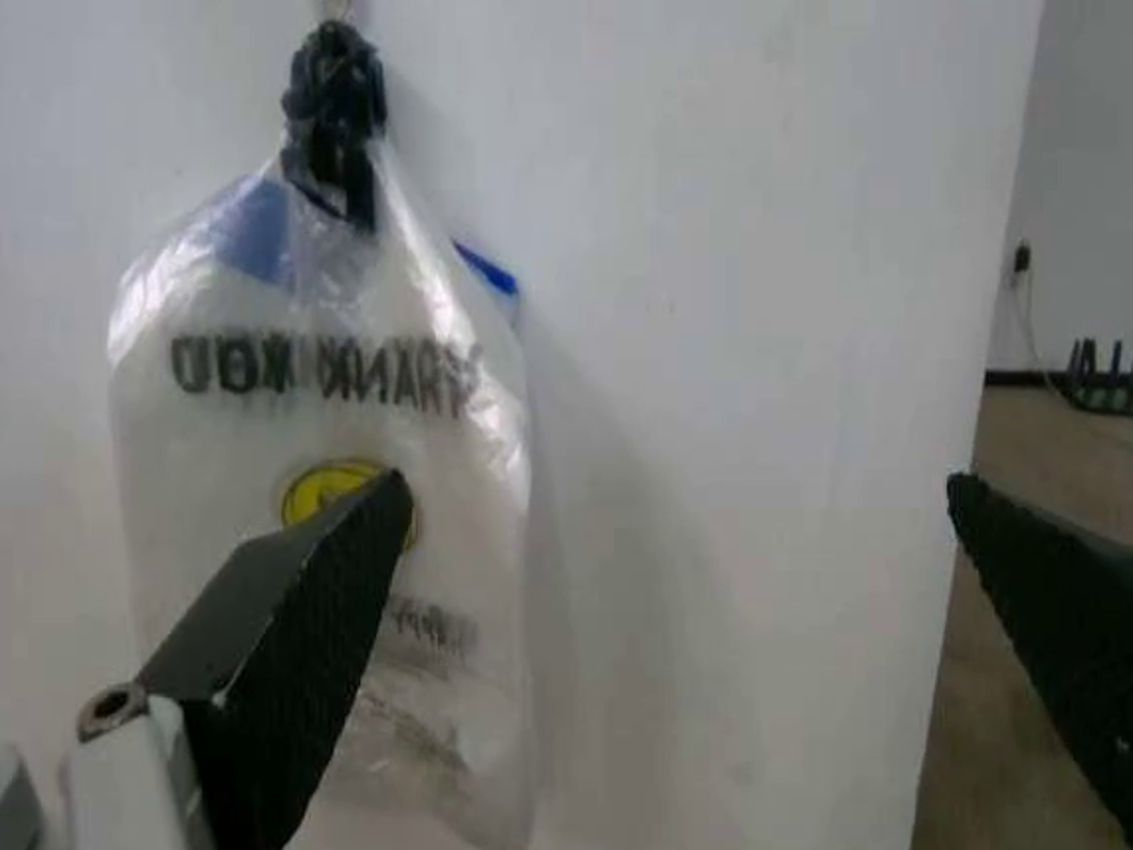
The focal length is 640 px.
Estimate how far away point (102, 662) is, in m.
0.55
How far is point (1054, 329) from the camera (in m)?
2.67
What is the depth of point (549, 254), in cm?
49.2
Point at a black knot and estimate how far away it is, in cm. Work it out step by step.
Pixel: (335, 102)
Edge pixels: (285, 117), (384, 129)
Span in the image = √((384 − 285)² + (129 − 117)²) = 100 px
True span ≈ 6.6 cm
Depth = focal length × true span ÷ span in the image = 640 × 6.6 ÷ 100 = 42.2 cm
